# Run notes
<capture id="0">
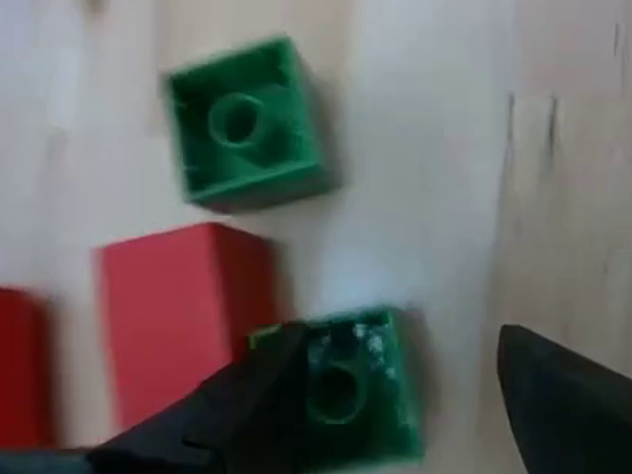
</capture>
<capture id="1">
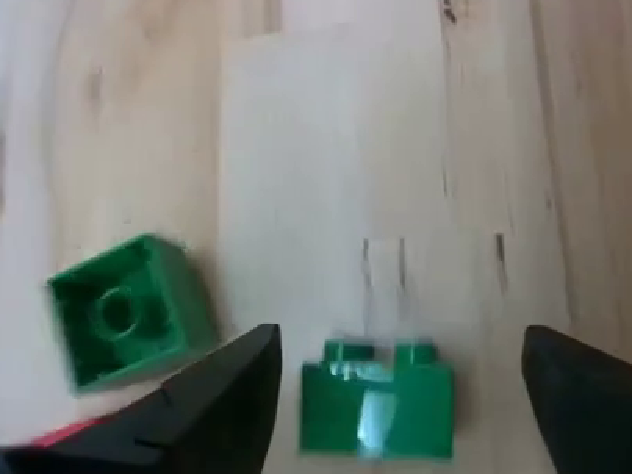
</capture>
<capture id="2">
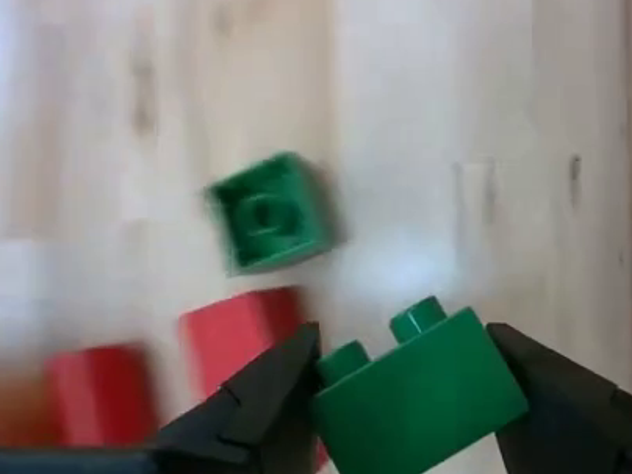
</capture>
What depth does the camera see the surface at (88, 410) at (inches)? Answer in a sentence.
The surface at (88, 410) sits about 7.2 inches away.
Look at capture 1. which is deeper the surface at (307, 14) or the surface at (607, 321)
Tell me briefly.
Probably the surface at (307, 14).
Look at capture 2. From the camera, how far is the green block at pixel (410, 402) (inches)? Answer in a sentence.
I'd estimate 3.1 inches.
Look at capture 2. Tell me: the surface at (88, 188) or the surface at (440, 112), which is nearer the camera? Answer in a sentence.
Pretty sure it's the surface at (440, 112).
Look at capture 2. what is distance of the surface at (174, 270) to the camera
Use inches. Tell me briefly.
Somewhere near 8.1 inches.
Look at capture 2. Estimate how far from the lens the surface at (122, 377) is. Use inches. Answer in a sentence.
The camera is 7.6 inches from the surface at (122, 377).
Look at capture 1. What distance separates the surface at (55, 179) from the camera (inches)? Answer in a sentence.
Its depth is about 6.9 inches.
